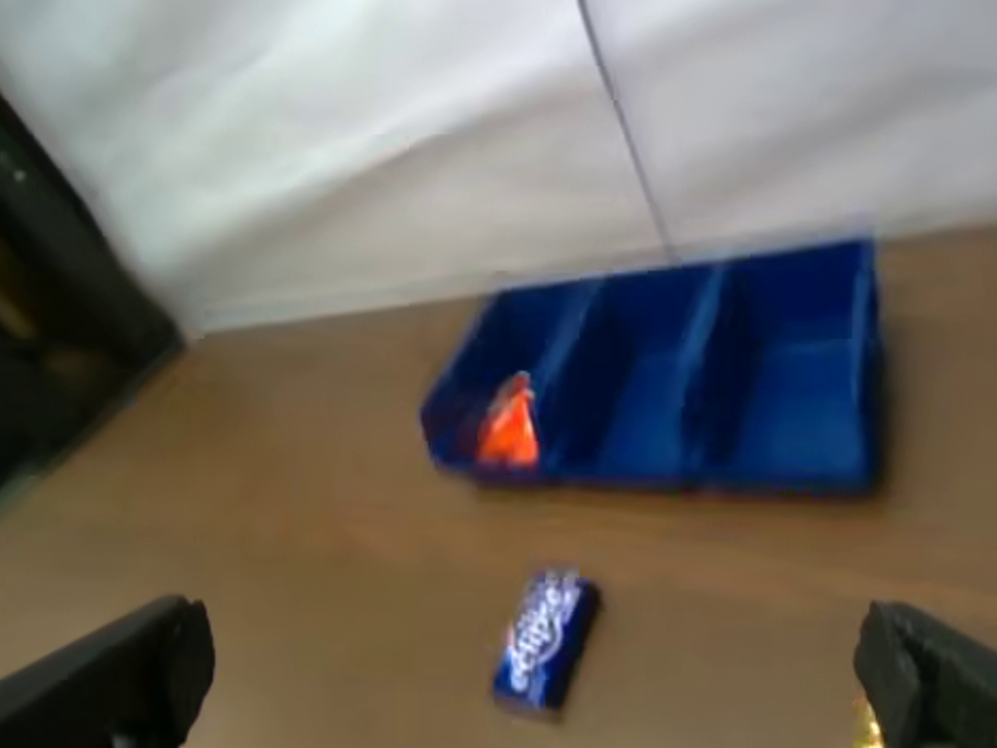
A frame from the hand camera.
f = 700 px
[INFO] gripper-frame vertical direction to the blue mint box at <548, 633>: Down.
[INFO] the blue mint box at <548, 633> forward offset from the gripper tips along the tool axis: 7.9 inches.
